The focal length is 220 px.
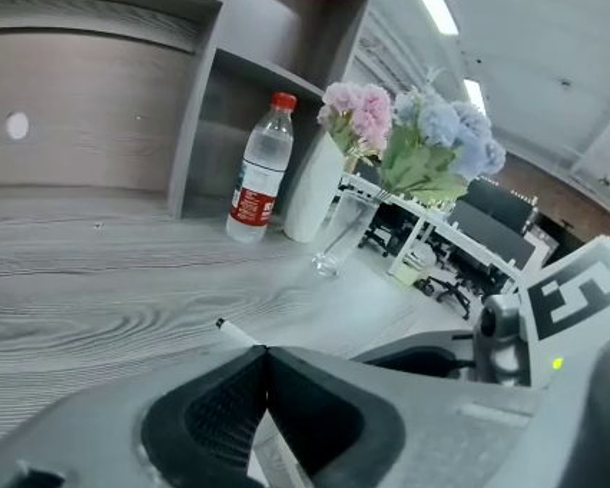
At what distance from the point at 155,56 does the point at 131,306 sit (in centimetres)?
40.5

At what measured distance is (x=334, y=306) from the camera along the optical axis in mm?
288

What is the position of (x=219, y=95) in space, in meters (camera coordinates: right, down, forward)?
(-0.158, -0.297, 0.354)

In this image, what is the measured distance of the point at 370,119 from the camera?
1.022 feet

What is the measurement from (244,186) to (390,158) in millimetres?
194

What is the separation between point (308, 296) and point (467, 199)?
2295 mm

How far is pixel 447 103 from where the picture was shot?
17.9 cm

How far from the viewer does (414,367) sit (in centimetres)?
14.1

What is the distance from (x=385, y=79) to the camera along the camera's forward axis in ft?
12.029

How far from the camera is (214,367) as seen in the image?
0.078 metres

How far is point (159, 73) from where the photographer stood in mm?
264

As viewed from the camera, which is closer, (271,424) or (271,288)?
(271,424)

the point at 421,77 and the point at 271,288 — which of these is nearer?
the point at 271,288

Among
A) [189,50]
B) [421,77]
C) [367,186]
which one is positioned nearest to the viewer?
[189,50]

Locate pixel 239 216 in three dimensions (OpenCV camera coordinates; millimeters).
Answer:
(-97, -41, 311)

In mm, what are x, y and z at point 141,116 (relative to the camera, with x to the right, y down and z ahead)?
(-286, -235, 285)

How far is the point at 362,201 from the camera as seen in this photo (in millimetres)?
320

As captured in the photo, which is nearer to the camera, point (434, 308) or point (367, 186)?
point (434, 308)

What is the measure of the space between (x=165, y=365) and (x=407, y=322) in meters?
0.331

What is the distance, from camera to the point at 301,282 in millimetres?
306

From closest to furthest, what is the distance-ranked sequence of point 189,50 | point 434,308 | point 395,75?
point 189,50 < point 434,308 < point 395,75

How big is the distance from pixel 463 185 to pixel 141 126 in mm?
515

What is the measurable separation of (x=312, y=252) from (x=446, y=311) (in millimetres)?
2425
